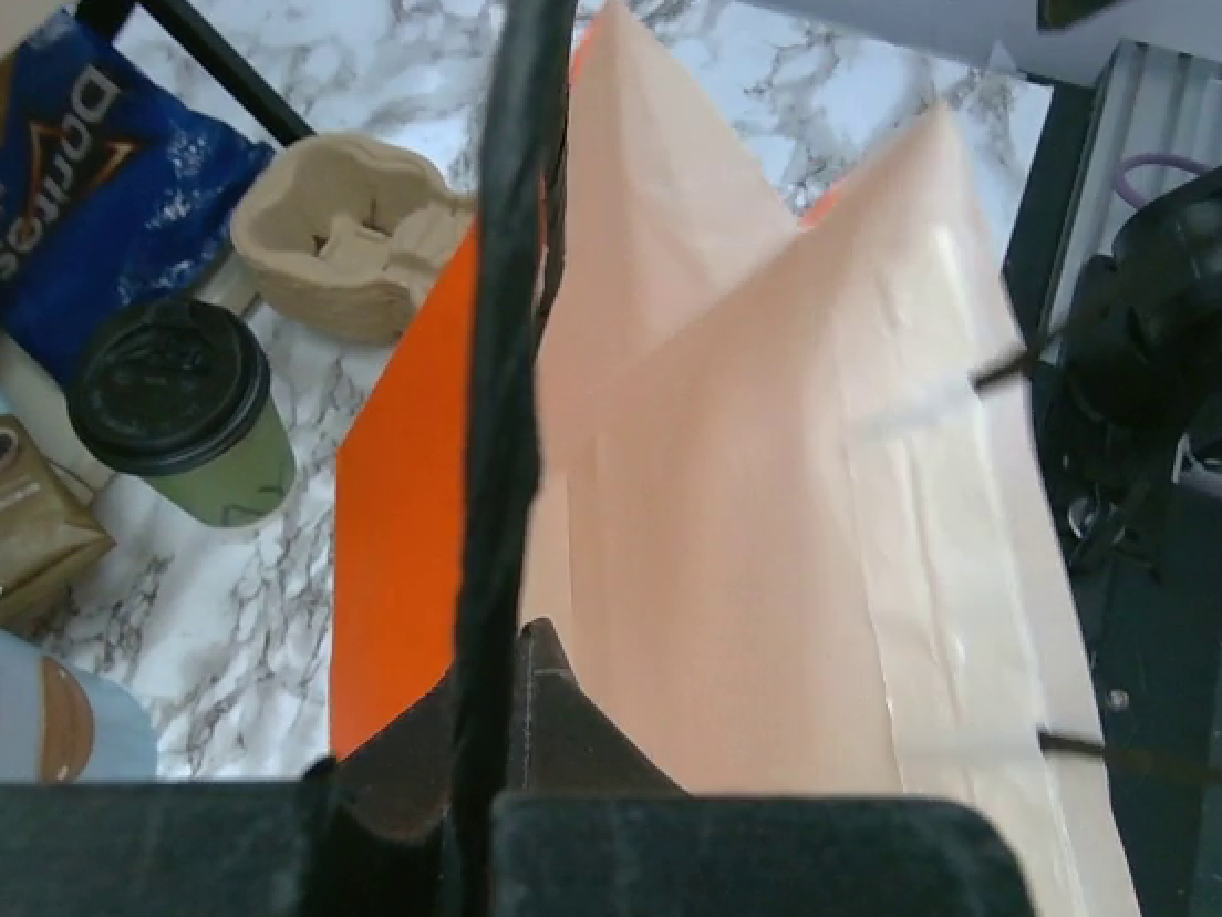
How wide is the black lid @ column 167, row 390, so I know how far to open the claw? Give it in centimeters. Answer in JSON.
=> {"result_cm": 8.7}
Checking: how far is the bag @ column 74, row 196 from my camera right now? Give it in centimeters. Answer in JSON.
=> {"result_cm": 48.5}
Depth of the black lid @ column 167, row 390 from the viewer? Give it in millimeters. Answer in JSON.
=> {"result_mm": 384}
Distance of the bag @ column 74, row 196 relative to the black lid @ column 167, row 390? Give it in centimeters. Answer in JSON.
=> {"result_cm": 19.0}
